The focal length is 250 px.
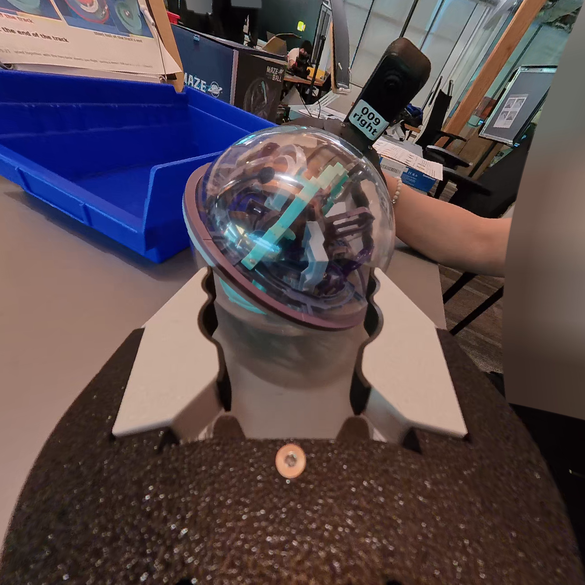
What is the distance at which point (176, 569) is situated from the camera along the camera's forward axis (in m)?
0.038

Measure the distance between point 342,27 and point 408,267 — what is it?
4.481 ft

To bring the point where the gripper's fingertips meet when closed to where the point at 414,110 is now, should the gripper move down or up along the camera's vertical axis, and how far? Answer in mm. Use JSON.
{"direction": "up", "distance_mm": 1783}

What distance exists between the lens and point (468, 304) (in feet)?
5.951

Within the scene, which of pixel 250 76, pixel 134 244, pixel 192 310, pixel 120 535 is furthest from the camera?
pixel 250 76

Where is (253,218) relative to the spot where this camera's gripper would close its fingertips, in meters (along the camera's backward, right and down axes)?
(0.015, -0.022, -0.027)

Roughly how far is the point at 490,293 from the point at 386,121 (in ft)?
7.791

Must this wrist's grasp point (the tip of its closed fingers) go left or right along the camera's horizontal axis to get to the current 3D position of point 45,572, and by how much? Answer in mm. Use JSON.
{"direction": "left", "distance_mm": 40}

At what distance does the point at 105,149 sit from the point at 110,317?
0.889 ft

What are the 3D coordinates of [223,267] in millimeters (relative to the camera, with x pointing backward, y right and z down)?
(-127, -36, -13)

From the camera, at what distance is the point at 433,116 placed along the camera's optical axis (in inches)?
107.31

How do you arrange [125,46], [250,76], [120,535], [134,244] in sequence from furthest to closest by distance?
[250,76], [125,46], [134,244], [120,535]

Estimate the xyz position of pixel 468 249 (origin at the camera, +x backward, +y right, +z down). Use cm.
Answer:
(-40.5, 29.1, -7.1)

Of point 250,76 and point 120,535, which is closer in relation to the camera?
point 120,535

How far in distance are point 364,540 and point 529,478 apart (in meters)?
0.039

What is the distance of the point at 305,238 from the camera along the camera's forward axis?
0.451 ft

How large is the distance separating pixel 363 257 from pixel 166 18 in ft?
1.738

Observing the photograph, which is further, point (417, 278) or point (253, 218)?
point (417, 278)

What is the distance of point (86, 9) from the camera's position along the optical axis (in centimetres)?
29.4

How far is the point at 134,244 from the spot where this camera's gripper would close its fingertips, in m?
0.156

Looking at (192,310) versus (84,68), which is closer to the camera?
(192,310)

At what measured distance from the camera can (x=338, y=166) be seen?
0.497ft

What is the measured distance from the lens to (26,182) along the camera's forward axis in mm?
228

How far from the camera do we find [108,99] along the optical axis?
1.020ft

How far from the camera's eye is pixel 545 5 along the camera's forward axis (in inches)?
163.81

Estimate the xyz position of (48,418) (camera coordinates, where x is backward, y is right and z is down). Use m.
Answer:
(-0.143, -0.142, 0.073)

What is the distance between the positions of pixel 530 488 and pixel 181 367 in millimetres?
87
